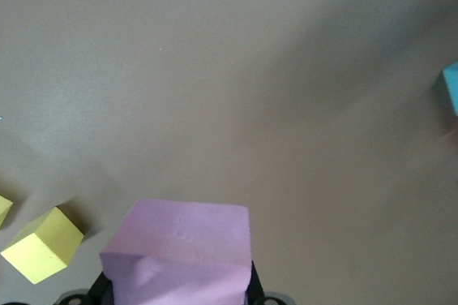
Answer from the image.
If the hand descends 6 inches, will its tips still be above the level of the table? yes
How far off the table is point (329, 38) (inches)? about 0 inches
